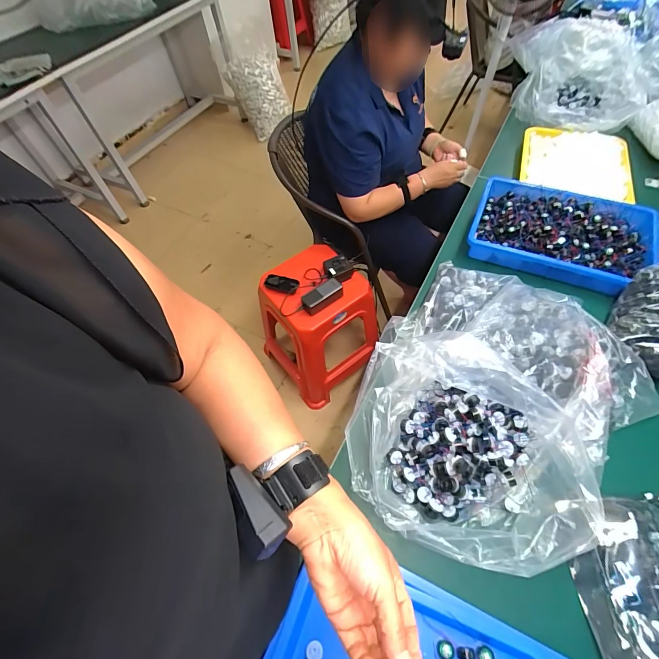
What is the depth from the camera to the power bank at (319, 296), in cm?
108.8
